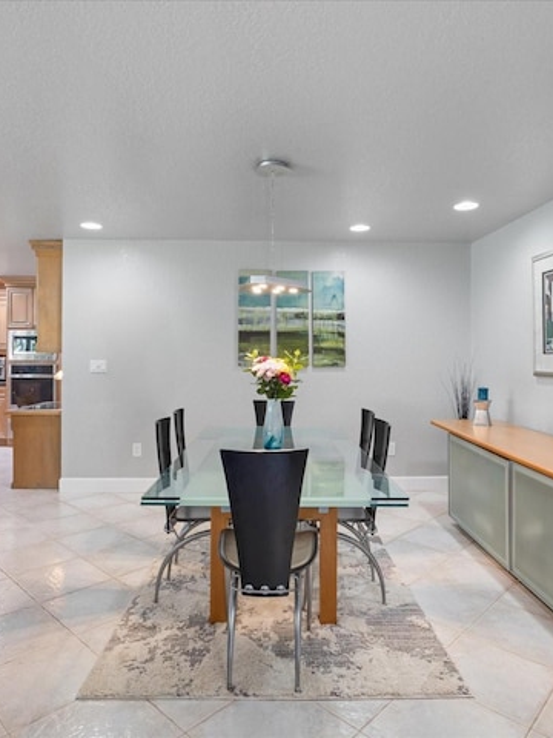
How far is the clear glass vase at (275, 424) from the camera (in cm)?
297.9
